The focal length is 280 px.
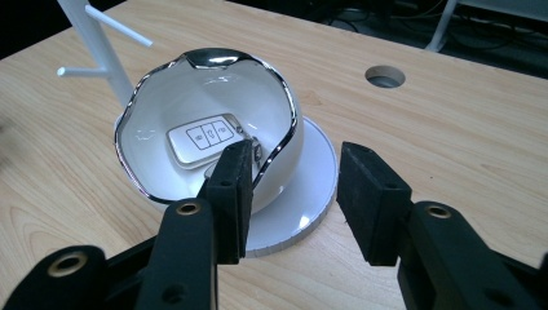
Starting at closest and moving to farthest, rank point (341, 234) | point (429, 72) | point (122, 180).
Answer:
point (341, 234)
point (122, 180)
point (429, 72)

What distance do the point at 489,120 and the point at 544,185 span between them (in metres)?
0.083

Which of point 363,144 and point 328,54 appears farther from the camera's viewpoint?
point 328,54

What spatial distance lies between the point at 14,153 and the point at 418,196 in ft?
1.419

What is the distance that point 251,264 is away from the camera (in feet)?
0.728

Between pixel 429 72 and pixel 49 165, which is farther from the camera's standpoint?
pixel 429 72

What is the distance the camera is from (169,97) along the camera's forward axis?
0.780ft

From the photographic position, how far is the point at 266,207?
0.238 m

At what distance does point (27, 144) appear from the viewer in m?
0.328

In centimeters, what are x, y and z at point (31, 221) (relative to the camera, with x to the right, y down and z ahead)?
(-22.7, 6.3, 26.1)

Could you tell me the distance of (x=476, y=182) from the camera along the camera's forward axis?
0.835ft

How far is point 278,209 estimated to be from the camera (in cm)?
23.5

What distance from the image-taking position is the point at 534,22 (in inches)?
59.53

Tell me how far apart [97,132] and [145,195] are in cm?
19.8

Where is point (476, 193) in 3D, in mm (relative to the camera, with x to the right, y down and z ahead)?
(180, 34, 248)

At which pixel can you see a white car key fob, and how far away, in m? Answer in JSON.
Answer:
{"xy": [199, 137], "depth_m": 0.250}

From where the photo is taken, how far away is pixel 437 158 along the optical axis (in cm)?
27.4

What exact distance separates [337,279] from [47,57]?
543mm
